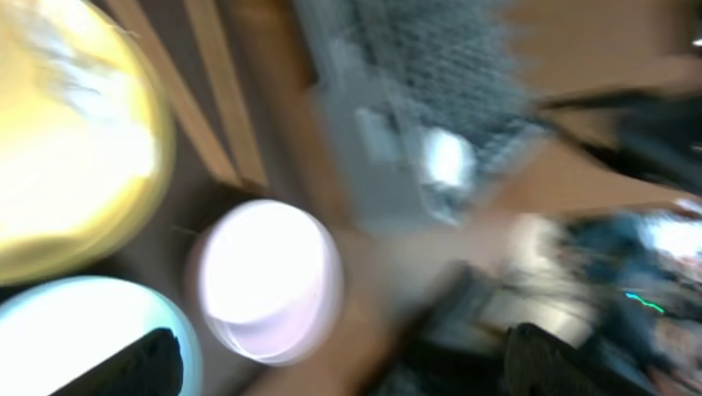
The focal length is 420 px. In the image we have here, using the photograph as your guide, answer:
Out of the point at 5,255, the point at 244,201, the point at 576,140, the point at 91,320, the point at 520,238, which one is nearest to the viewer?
the point at 5,255

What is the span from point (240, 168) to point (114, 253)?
0.12 meters

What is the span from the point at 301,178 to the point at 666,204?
71.6 centimetres

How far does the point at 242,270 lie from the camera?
0.34 meters

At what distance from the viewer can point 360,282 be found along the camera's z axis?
0.46 metres

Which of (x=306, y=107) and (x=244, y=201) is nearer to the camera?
(x=244, y=201)

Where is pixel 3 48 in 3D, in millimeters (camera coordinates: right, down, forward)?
(-208, -89, 244)

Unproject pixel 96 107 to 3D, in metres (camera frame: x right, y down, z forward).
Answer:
(-0.173, -0.062, 0.279)

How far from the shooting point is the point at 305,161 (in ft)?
1.38

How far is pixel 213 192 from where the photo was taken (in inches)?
13.32

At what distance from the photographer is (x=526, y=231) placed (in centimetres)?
81.3

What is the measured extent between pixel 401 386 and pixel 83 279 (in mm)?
339

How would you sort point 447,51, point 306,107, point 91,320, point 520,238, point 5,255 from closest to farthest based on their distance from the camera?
point 5,255 → point 91,320 → point 306,107 → point 447,51 → point 520,238

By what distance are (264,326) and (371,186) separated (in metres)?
0.18

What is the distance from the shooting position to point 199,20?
1.135 feet

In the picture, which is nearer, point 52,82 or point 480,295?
point 52,82

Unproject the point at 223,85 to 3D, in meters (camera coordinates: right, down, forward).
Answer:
(-0.109, -0.096, 0.356)

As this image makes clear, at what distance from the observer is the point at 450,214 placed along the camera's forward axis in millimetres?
418

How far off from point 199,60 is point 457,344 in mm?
451

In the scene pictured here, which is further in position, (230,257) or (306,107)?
(306,107)

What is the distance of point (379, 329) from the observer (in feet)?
1.55

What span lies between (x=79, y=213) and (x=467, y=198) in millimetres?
367

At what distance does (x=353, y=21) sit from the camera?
1.287ft
